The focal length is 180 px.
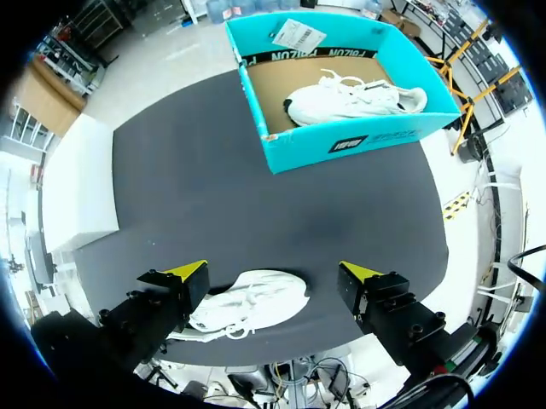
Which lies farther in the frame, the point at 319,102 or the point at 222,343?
the point at 222,343

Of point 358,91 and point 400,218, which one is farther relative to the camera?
point 400,218

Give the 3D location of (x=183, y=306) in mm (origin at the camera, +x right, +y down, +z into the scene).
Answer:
(-46, 53, 72)

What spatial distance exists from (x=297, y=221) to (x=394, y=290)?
255 millimetres

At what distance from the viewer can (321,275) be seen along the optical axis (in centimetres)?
30.8

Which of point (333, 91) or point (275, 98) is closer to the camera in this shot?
point (333, 91)

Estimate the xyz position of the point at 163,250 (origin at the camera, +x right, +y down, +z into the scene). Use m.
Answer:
(-0.234, 0.103, 0.319)

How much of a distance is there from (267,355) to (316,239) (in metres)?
0.295

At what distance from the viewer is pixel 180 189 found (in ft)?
1.079

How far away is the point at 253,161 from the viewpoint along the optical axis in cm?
33.0

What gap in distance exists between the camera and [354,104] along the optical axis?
0.246 metres

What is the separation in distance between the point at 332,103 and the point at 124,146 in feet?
1.650

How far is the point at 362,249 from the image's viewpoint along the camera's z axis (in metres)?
0.310

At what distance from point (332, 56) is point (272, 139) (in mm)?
394

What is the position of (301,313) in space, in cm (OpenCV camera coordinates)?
(5.3, 22.0, 30.2)

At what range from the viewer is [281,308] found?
0.818 feet

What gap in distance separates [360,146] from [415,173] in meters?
0.182

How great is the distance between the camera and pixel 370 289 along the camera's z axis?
0.222ft

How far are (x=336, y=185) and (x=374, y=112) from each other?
6.05 inches

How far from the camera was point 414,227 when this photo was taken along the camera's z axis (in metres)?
0.309

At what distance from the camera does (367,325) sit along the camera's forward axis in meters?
0.063
